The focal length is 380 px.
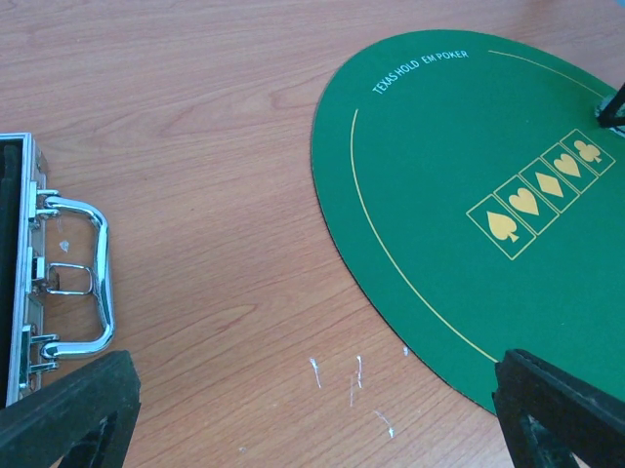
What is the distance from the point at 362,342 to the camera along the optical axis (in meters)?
0.264

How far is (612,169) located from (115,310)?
50.2 centimetres

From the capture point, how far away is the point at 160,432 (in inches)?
8.41

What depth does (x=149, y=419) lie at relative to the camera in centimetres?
21.6

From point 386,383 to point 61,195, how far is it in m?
0.247

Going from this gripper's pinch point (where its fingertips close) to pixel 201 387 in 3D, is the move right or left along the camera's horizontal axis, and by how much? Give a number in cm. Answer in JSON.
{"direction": "left", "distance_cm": 6.6}

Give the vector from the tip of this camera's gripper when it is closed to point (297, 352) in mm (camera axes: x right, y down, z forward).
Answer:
(-9, 43, 156)

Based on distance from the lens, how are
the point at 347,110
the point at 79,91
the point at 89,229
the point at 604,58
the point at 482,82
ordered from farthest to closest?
the point at 604,58, the point at 482,82, the point at 347,110, the point at 79,91, the point at 89,229

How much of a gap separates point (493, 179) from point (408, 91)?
0.427ft

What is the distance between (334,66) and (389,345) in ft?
0.961

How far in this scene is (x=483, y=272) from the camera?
0.311 m

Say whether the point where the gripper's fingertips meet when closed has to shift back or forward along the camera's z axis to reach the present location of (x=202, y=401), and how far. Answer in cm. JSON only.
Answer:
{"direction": "forward", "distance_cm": 13.1}

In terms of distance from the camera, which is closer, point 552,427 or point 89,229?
point 552,427

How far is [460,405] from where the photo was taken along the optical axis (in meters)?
0.257

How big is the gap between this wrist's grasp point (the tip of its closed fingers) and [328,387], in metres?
0.163

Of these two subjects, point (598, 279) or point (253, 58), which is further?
point (253, 58)

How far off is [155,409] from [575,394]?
8.50 inches

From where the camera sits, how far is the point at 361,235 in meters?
0.305

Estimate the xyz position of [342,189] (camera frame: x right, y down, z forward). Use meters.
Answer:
(0.028, -0.038, 0.323)

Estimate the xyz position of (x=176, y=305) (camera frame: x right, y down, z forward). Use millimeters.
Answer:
(-87, 46, 250)

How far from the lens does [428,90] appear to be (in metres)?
0.415

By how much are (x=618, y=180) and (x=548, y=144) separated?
8.3 cm

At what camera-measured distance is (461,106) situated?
1.354 feet

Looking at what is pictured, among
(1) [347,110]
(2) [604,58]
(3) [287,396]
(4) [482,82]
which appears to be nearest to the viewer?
(3) [287,396]

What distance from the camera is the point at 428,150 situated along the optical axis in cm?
36.8

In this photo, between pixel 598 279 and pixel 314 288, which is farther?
pixel 598 279

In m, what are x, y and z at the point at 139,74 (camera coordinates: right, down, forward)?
(-0.154, -0.145, 0.342)
